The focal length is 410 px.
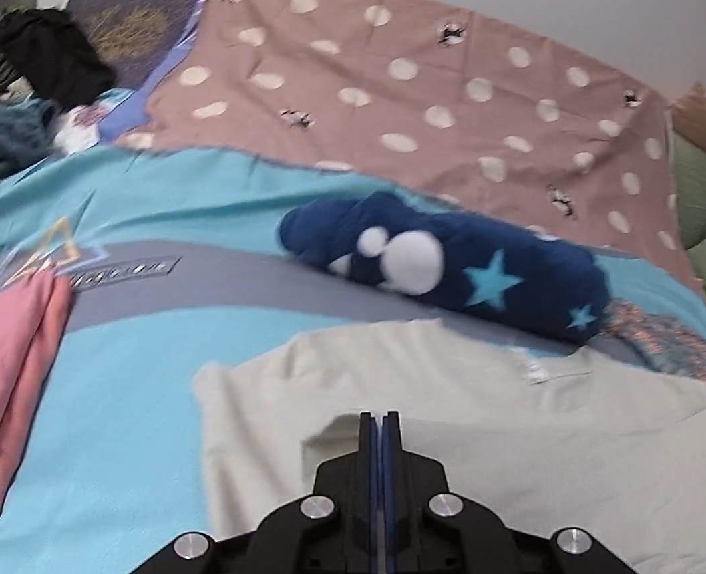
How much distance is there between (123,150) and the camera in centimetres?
60.3

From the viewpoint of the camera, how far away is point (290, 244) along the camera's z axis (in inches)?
17.81

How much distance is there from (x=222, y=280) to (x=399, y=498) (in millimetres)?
322

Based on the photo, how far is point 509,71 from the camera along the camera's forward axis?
37.26 inches

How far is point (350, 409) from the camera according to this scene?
24.8 cm

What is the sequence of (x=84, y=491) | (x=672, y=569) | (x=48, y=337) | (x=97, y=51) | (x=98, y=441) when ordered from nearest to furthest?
(x=672, y=569) < (x=84, y=491) < (x=98, y=441) < (x=48, y=337) < (x=97, y=51)

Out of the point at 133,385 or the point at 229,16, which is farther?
the point at 229,16

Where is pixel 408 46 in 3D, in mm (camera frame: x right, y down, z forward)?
(131, -625, 924)

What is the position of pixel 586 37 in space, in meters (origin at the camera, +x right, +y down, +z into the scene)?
(0.709, -0.811, 0.961)

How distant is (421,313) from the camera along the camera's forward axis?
1.272 feet

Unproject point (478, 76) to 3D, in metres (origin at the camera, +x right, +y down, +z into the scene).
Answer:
(0.315, -0.557, 0.937)

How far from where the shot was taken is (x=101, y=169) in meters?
0.566

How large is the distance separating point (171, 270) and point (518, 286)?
0.339 metres

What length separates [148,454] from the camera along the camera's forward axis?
0.215 meters

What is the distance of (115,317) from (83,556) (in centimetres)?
22.6

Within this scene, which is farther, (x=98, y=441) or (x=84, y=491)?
(x=98, y=441)

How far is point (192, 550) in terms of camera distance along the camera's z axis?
0.199 ft

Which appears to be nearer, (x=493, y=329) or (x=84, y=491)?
(x=84, y=491)

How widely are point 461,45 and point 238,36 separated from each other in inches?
22.71

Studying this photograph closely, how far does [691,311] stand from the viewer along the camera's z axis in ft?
2.010

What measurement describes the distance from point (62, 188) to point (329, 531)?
68.1 cm

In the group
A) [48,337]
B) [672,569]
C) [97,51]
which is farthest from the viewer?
[97,51]

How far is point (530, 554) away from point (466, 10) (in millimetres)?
1251
